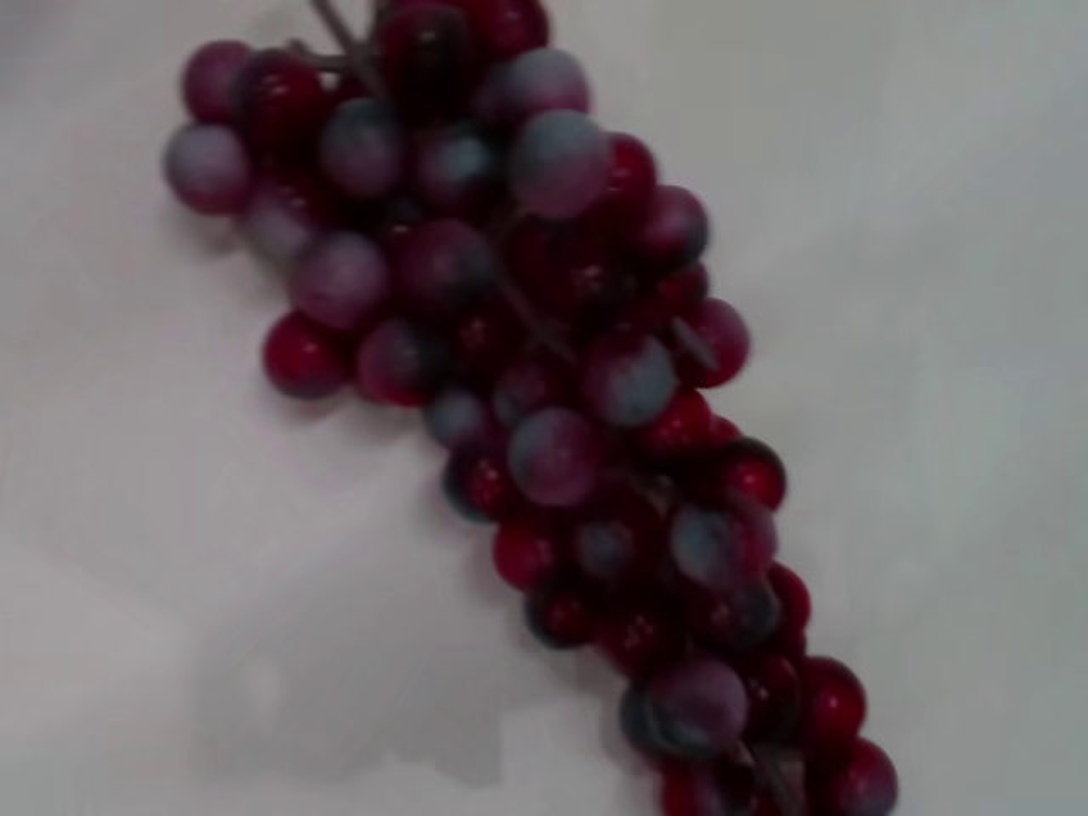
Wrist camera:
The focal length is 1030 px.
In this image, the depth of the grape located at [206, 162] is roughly 19 cm.
